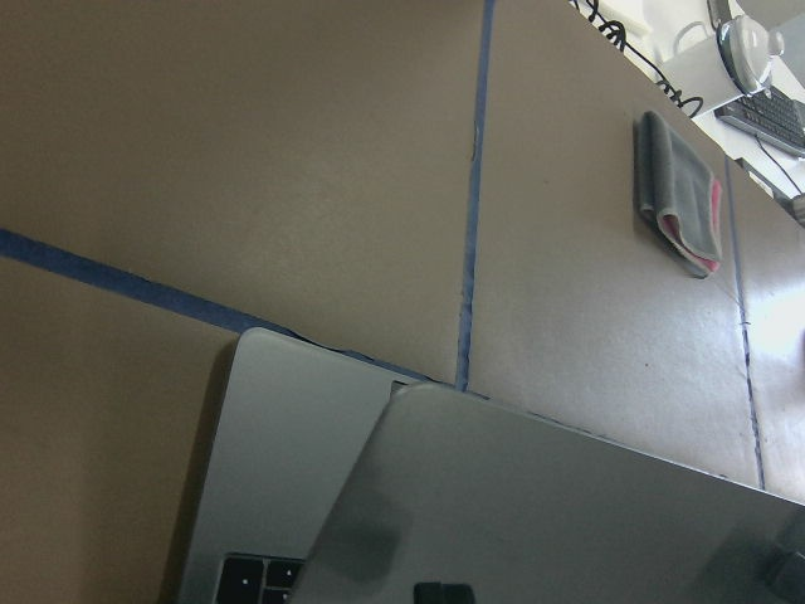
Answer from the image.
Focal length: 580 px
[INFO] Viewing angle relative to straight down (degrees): 42
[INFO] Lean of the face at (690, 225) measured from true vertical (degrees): 83
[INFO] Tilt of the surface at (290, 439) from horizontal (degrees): 0
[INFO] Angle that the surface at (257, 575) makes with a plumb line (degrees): 88
